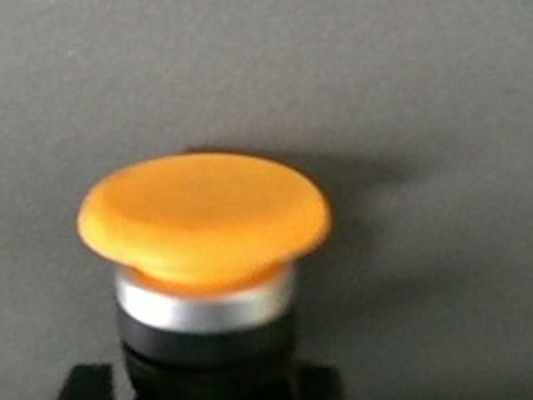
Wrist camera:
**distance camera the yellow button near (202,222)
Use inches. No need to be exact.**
I'd estimate 5 in.

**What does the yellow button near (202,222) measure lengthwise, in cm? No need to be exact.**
Probably 4 cm.

